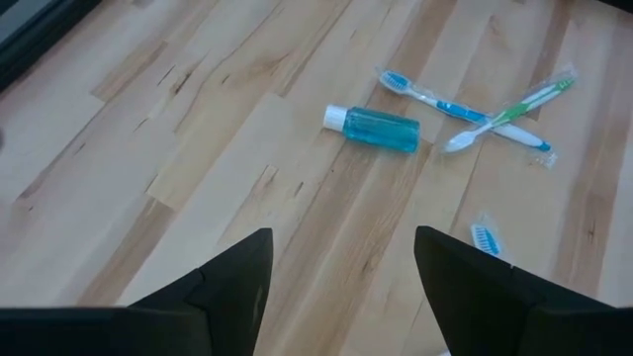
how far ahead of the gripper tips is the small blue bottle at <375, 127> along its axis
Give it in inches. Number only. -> 8.0
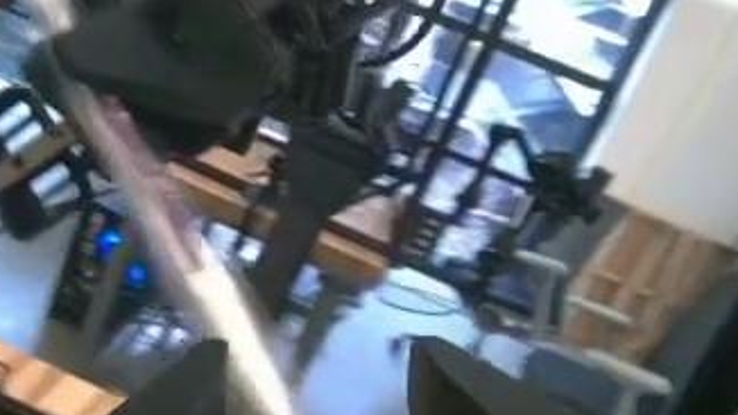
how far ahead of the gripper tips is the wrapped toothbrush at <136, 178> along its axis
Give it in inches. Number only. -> 4.2
